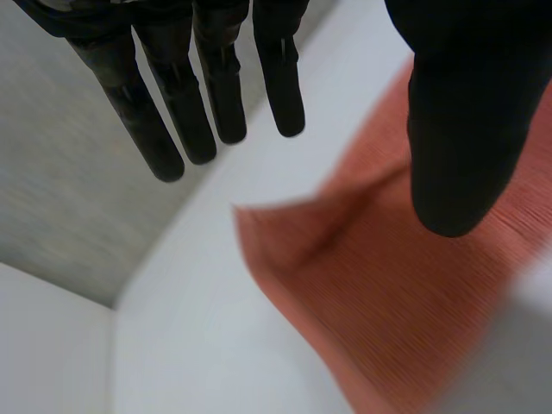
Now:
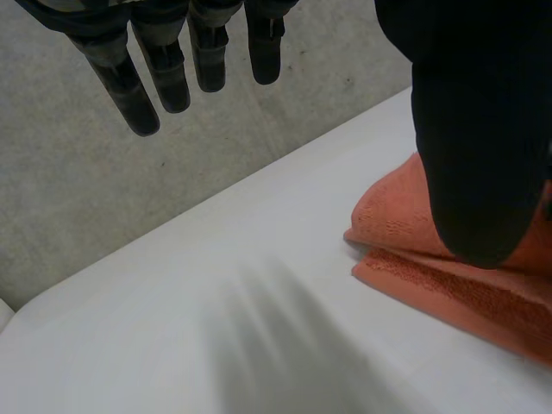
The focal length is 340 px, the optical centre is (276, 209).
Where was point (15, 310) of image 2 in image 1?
[111, 308]
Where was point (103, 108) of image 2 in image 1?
[99, 86]
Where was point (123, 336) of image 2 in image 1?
[229, 282]
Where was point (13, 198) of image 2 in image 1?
[61, 209]
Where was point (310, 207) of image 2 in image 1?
[353, 91]
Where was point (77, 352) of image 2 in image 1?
[192, 312]
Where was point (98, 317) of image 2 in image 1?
[194, 279]
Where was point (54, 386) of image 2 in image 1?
[190, 345]
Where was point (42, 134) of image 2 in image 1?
[56, 137]
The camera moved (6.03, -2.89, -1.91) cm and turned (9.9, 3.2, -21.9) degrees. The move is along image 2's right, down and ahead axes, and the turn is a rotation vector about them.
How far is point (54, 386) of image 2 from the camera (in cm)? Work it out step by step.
Match in image 1: (190, 345)
Lens distortion: small
With the camera's turn undone = (190, 345) rotated by (-9.9, -3.2, 21.9) degrees = (101, 369)
Parallax in x = 101 - 54 = 47 px
Pixels from centre = 101 - 276 = -175 px
Depth = (focal length * move right - pixels from centre * move ahead) / parallax = (340 * 6.03 - (-175) * (-1.91)) / 47 = (2050.2 - 334.25) / 47 = 1715.95 / 47 = 36.5 cm
